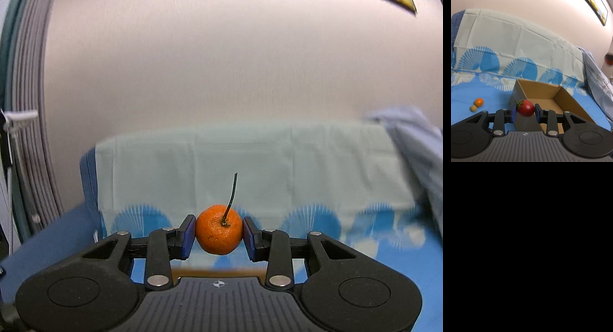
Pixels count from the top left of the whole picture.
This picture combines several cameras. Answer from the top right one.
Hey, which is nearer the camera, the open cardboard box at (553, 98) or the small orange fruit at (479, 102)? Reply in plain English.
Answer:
Between the open cardboard box at (553, 98) and the small orange fruit at (479, 102), the one closer to the camera is the small orange fruit.
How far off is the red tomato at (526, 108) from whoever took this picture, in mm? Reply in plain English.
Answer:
The distance between the lens and the red tomato at (526, 108) is 142 mm.
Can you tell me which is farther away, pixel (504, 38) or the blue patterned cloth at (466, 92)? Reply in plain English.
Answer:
Ranking pixel (504, 38) and the blue patterned cloth at (466, 92) by depth, the farther comes out as pixel (504, 38).
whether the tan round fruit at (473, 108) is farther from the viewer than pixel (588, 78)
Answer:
No.
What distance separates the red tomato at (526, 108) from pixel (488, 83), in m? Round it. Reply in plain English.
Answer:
The Euclidean distance from the red tomato at (526, 108) to pixel (488, 83) measures 0.43 m.
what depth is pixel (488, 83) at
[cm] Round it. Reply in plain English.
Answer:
Pixel (488, 83) appears at a camera distance of 49 cm.
